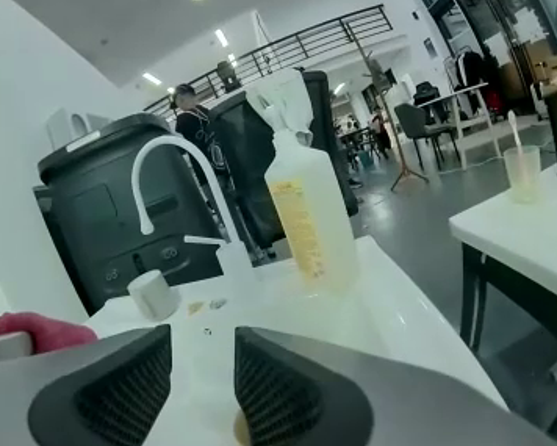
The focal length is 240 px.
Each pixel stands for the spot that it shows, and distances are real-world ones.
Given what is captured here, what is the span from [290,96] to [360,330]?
731 mm

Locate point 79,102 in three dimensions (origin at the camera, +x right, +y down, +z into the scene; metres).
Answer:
(-2.162, -1.409, 1.837)

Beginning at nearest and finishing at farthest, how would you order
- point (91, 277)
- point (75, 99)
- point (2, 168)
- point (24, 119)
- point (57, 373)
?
point (57, 373) < point (2, 168) < point (91, 277) < point (24, 119) < point (75, 99)

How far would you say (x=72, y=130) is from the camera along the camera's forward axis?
1.406 metres

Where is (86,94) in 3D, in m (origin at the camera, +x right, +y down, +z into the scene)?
(-2.243, -1.626, 2.016)

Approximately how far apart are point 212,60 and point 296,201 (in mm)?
6275

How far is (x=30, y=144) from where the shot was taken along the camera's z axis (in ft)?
3.805

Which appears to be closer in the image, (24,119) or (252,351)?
(252,351)

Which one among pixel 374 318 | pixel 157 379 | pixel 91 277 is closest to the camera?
pixel 157 379

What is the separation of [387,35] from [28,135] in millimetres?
7214

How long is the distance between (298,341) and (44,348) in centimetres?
19.4

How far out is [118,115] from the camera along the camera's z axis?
2.498 meters

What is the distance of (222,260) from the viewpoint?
0.434m

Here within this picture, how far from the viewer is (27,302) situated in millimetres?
428

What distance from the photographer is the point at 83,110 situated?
184.6 centimetres

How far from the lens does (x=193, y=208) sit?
78.7 cm

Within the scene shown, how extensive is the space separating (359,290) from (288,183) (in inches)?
7.86

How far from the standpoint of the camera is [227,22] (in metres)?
4.652

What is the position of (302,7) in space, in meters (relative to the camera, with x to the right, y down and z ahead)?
(0.989, -5.186, 4.750)

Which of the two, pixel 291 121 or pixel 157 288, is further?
pixel 291 121

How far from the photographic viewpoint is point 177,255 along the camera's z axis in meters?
0.758

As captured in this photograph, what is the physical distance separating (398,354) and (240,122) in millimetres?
837

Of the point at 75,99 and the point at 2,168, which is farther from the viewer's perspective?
the point at 75,99
